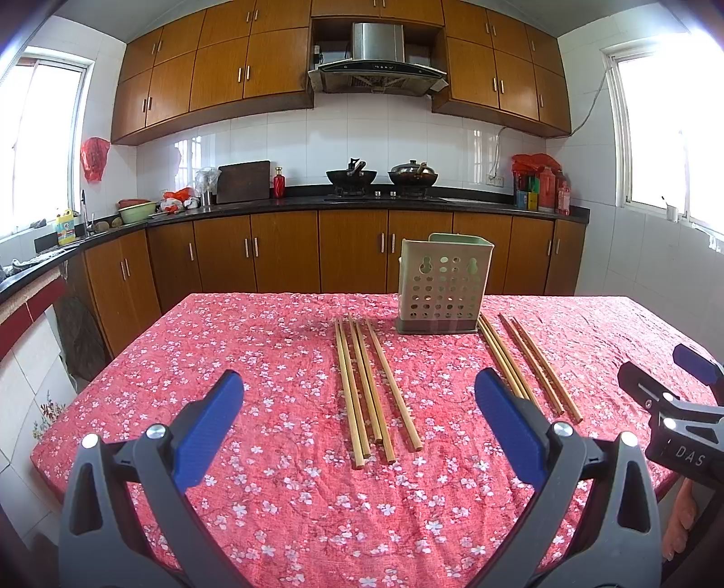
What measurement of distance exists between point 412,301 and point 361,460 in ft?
0.802

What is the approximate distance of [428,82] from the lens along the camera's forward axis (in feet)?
4.574

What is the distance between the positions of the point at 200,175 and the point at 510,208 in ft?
7.199

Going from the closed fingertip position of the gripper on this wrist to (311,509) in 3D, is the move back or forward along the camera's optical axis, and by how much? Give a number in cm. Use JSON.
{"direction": "forward", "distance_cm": 3.0}

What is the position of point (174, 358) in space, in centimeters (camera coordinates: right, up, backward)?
(-26.6, -8.9, -32.6)

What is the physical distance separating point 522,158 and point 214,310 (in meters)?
2.363

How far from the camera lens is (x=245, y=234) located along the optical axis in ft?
4.709

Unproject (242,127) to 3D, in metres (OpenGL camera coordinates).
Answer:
(-0.892, 1.264, -1.686)

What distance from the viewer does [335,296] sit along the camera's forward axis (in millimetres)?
540

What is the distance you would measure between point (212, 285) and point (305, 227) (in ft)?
2.241

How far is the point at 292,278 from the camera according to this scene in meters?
1.554

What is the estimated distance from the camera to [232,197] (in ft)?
5.888

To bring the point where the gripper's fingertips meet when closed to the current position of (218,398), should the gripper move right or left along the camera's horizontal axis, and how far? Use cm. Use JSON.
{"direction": "left", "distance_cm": 5.1}

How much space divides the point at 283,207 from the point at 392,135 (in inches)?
40.36

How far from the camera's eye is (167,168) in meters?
1.722

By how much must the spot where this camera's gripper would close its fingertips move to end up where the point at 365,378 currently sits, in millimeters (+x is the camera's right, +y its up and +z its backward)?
(5, -60, -180)

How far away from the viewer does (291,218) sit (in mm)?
1429

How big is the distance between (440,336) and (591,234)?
1.988 metres

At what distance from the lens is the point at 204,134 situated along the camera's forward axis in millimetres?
1664

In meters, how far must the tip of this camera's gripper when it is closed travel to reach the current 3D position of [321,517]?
0.134

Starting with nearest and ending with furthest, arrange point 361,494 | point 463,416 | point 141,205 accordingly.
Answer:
point 361,494 < point 463,416 < point 141,205

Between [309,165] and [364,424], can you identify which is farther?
[309,165]

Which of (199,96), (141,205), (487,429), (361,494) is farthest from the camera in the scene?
(141,205)

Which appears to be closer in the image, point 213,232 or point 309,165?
point 213,232

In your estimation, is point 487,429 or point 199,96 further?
point 199,96

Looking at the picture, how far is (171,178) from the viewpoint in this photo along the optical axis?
1.755 meters

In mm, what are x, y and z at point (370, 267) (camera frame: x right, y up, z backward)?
(52, 155, -1564)
